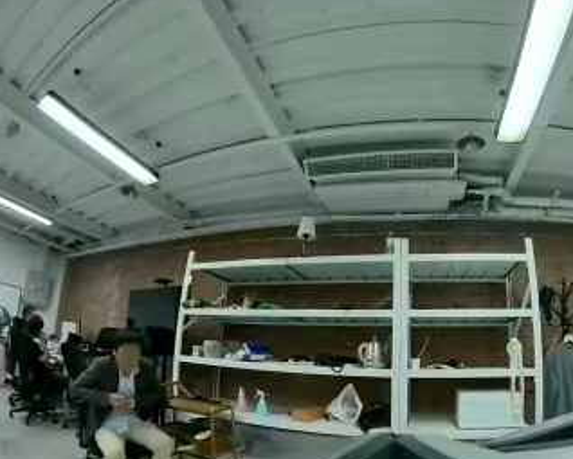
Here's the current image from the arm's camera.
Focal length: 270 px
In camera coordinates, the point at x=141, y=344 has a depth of 2.8m.
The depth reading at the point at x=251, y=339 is 2.7m.
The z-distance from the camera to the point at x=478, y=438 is 1.0m.
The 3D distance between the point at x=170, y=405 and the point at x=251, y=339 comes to 1.1m.
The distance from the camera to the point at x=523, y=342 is 1.5m.
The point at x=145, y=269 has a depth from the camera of 4.0m.
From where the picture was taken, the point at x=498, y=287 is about 1.9m away.
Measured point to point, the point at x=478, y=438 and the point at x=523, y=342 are 1.0m apart.
